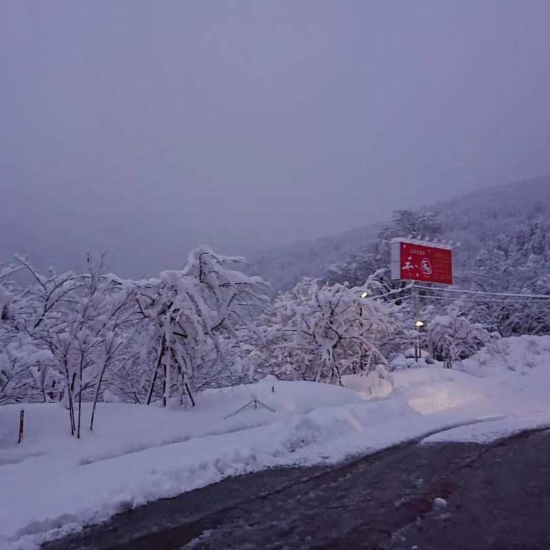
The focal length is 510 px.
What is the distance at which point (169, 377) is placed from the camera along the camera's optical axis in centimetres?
1102

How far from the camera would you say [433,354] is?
32000 mm

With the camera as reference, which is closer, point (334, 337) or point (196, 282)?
point (196, 282)

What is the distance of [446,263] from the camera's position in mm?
34812

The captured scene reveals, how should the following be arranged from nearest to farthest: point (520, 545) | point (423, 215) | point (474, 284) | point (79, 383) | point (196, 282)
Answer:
point (520, 545) < point (79, 383) < point (196, 282) < point (474, 284) < point (423, 215)

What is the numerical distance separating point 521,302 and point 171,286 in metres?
37.2

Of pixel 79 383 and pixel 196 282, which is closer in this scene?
pixel 79 383

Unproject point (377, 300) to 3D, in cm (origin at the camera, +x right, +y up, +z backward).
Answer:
(343, -86, -1720)

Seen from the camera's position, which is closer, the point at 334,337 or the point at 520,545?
the point at 520,545

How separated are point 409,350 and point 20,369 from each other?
23.0m

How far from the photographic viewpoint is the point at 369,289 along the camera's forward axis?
17.5 m

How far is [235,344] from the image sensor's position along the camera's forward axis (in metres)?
19.8

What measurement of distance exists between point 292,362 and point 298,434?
8613mm

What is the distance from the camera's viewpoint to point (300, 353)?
17.7m

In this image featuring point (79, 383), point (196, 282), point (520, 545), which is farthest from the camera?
point (196, 282)

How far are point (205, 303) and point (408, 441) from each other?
5.05m

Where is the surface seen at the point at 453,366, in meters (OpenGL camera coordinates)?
(8.92, -4.59, -25.73)

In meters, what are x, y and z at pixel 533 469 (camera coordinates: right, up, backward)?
(3.71, -2.80, -7.39)

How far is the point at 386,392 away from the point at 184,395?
265 inches

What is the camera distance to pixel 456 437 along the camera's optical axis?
986 cm

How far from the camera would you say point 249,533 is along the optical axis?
496cm

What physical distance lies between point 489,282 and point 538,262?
902 cm

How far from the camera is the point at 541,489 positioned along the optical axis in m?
6.39
